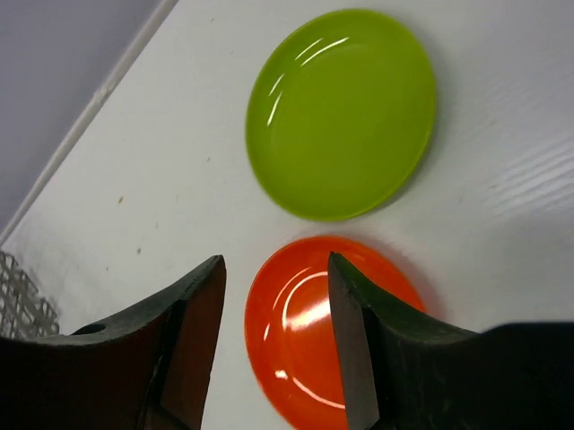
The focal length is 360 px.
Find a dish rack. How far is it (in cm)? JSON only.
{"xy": [29, 317], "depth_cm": 56.7}
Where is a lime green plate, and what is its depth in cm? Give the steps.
Position in the image: (342, 111)
Edge pixels: (292, 211), (389, 17)
Size in pixels = √((389 - 292)² + (211 - 17)²) = 217 px
Real size ≈ 15.2 cm
Depth = focal length × real size / size in pixels = 360 × 15.2 / 217 = 25.2 cm
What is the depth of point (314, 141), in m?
0.277
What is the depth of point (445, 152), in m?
0.225
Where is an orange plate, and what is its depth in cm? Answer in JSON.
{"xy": [290, 338], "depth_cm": 28.2}
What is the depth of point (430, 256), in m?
0.227
